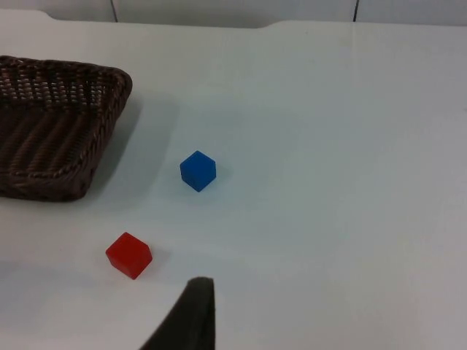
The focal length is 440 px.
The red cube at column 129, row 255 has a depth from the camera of 42.3 cm.
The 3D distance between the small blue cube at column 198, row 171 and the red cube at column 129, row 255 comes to 12.2 cm.
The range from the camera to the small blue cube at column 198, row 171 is 49.1 cm.
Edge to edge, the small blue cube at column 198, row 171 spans 4.0 cm.
